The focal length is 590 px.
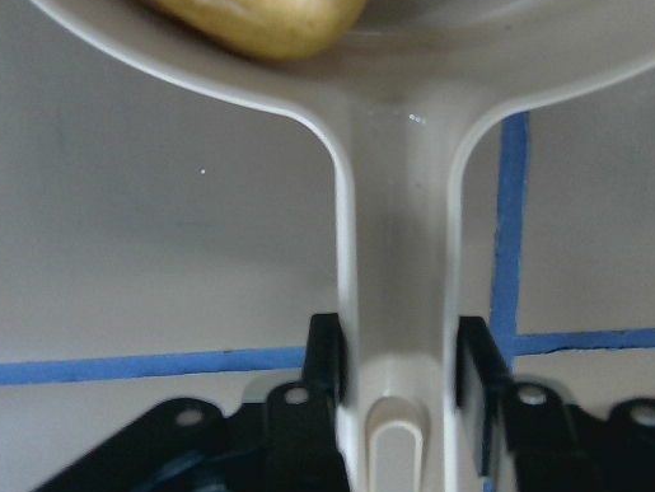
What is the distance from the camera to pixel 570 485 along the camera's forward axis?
8.2 centimetres

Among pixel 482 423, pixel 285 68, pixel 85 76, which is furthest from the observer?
pixel 85 76

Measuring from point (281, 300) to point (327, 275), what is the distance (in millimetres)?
20

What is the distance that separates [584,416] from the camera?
104mm

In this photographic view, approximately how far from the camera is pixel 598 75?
133 millimetres

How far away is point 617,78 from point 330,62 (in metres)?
0.07

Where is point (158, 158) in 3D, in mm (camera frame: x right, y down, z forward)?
(-59, -31, 207)

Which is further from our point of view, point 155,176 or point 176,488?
point 155,176

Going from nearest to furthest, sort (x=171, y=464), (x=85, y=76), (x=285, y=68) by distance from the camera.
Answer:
(x=171, y=464)
(x=285, y=68)
(x=85, y=76)

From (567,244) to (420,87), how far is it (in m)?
0.10

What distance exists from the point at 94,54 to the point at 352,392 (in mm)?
137

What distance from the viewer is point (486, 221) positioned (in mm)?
212

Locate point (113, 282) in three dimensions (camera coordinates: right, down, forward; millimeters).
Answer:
(-79, 14, 222)

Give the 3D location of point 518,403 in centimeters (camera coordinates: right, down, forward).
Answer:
(3.4, 2.8, 10.4)

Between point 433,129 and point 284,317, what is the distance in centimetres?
10.6

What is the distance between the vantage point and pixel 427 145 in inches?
5.86

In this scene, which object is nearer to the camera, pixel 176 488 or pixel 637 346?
pixel 176 488

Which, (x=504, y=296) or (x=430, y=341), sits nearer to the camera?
(x=430, y=341)

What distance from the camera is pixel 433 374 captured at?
155 millimetres

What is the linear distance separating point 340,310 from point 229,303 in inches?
3.17

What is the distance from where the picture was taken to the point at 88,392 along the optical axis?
239 millimetres

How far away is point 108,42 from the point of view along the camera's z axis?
0.422 ft

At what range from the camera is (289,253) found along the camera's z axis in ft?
0.71
